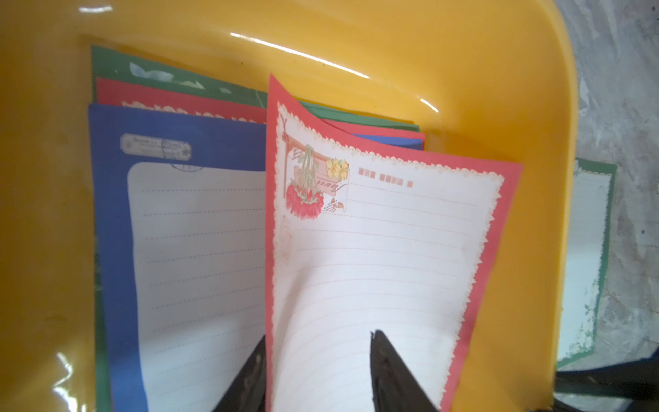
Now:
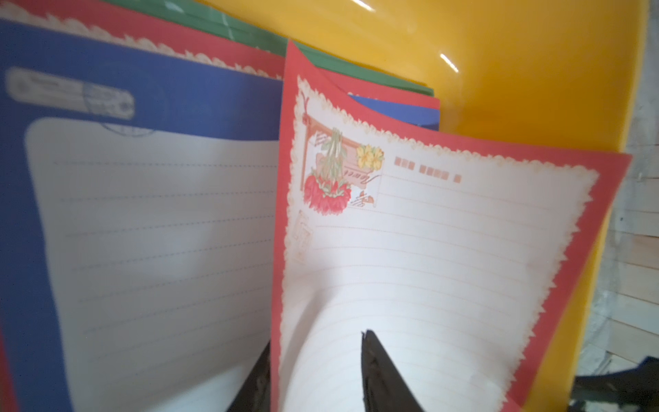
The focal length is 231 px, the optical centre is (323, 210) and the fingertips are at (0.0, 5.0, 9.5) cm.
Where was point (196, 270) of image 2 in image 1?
[228, 267]
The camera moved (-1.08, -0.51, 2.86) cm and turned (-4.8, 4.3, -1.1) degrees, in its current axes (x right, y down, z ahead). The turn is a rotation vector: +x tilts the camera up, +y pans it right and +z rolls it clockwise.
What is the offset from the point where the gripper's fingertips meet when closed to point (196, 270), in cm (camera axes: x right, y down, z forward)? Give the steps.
Same point in image 1: (228, 267)
Lens distortion: small
Without the rotation = (228, 267) rotated by (4.8, -4.3, 1.1) degrees = (208, 246)
Parallax in y = 246 - 270 = -24 px
Pixels from centre = 246 - 210 = 36 px
Depth = (focal length · move down - pixels from centre · move ahead) / parallax = (231 · (-0.51) - 36 · 2.86) / (-24) = (-117.81 - 102.96) / (-24) = -220.77 / (-24) = 9.2 cm
Right of the camera ≈ -5.1 cm
Down from the camera ≈ 2.2 cm
From the fingertips = (right, down, depth) - fingertips = (-5.1, 2.2, 9.2) - (0.0, 5.0, 9.5) = (-5.1, -2.8, -0.3) cm
Between the fingers? no
